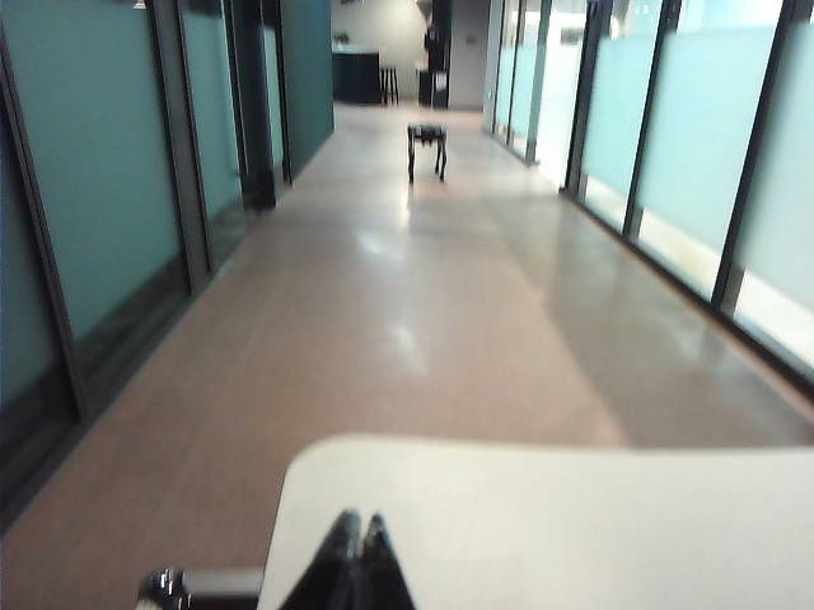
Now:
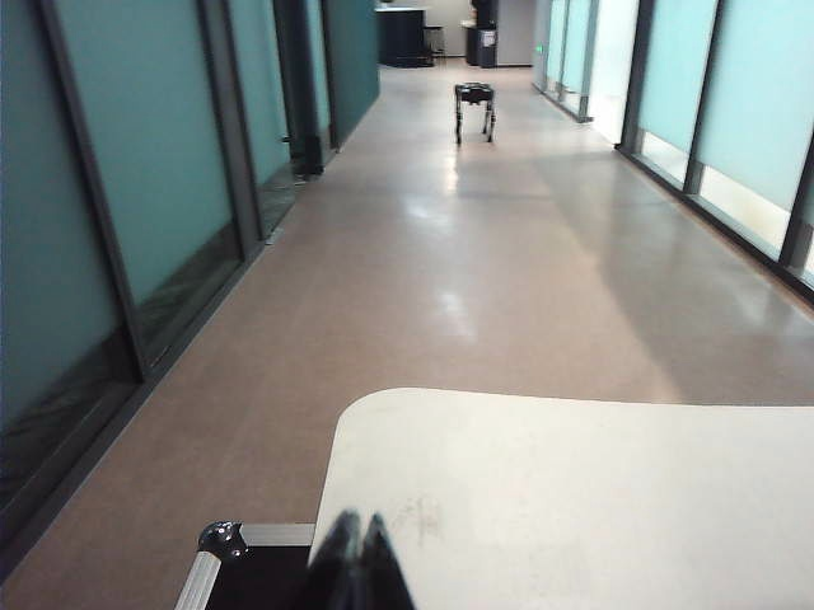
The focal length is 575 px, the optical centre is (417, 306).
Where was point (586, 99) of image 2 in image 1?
[533, 144]
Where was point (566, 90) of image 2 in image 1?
[514, 135]
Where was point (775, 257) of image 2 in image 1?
[707, 297]
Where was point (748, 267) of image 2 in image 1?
[684, 306]
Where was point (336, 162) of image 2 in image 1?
[289, 196]
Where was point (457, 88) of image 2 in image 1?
[410, 129]
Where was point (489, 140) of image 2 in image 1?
[440, 179]
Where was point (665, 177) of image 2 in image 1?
[606, 219]
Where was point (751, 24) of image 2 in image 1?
[683, 80]
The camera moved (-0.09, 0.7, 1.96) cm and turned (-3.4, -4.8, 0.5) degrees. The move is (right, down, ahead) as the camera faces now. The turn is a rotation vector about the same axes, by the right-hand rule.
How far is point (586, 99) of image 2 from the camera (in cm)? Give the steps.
Same point in image 1: (533, 144)
Lens distortion: small
Corrected for the turn = (533, 144) rotated by (3.4, 4.8, -0.5) degrees = (585, 101)
Shift in y = 101 - 99 = 2 px, too small to triangulate
Estimated depth ≈ 575.1 cm
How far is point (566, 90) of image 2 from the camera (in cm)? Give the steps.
Same point in image 1: (514, 135)
Lens distortion: small
Corrected for the turn = (514, 135) rotated by (3.4, 4.8, -0.5) degrees = (565, 93)
Shift in y = 93 - 90 = 3 px, too small to triangulate
Estimated depth ≈ 624.1 cm
